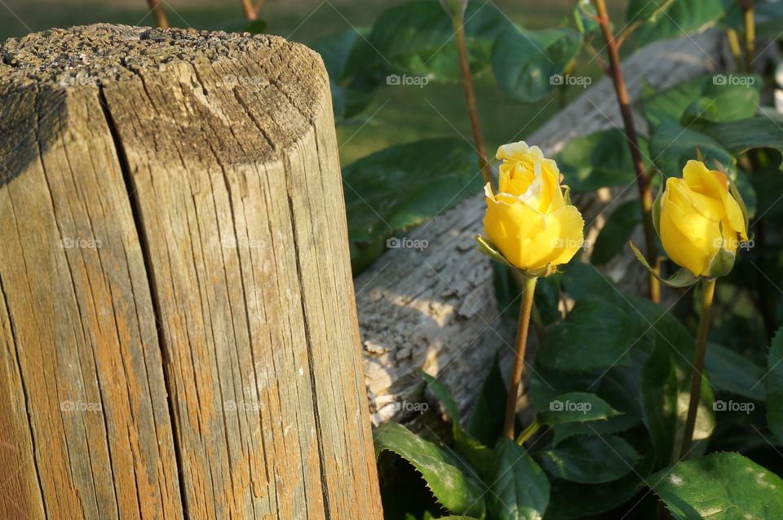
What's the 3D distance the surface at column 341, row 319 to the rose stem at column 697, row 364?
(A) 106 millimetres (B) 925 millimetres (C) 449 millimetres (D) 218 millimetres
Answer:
D
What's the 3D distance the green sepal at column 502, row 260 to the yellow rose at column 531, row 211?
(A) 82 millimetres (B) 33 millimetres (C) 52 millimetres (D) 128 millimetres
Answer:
B
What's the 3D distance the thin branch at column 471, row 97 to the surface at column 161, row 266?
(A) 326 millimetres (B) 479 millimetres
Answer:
A
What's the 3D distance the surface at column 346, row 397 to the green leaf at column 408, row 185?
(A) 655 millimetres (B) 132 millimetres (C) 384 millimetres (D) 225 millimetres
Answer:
D
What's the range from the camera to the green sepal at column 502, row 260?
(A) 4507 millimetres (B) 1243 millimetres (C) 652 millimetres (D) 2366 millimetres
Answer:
C
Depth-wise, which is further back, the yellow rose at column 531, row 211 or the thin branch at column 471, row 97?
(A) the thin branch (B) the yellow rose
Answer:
A
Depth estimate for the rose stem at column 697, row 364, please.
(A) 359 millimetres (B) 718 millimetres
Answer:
B
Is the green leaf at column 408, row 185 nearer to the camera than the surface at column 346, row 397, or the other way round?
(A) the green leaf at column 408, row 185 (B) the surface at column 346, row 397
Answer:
B
